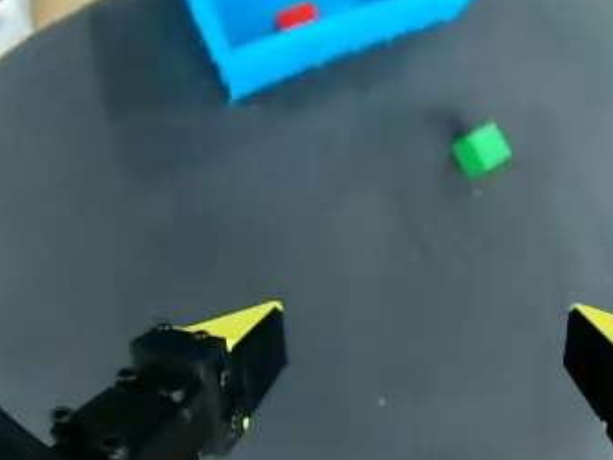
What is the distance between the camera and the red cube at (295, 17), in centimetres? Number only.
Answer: 25.7
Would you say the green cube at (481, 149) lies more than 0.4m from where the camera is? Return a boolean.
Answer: false
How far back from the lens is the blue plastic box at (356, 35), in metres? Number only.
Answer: 0.259
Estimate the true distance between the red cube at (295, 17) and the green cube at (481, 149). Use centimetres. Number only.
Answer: 17.5
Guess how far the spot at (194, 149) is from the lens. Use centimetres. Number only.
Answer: 27.0
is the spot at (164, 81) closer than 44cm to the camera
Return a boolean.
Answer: true
